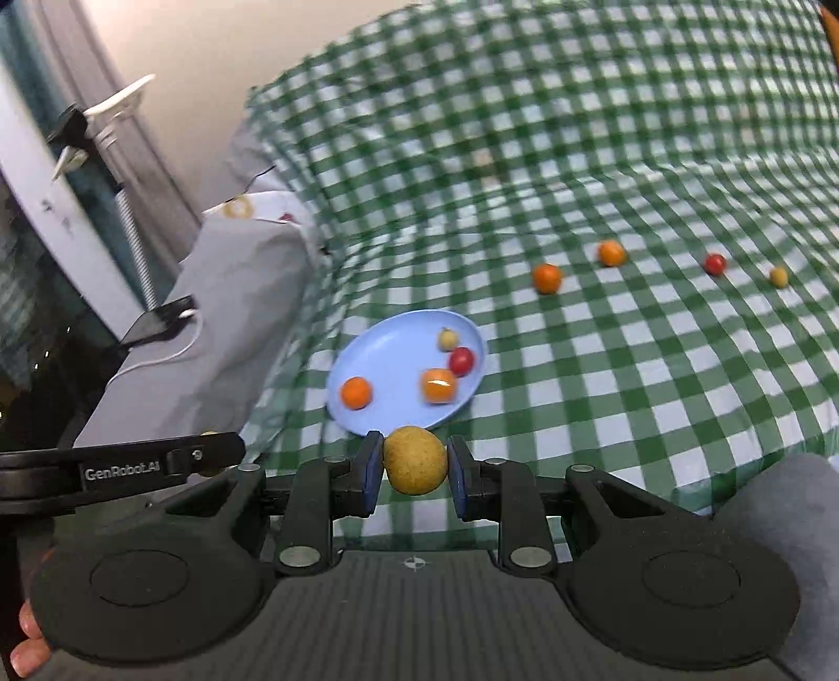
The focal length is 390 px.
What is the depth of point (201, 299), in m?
0.496
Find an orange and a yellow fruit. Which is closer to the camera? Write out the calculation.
Orange: at (356, 393), depth ~ 44.5 cm
Yellow fruit: at (415, 454), depth ~ 12.4 cm
Depths: 12.4 < 44.5
Answer: yellow fruit
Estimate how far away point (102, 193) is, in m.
0.687
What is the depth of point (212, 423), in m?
0.429
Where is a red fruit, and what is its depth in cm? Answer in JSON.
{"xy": [461, 360], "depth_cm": 42.9}
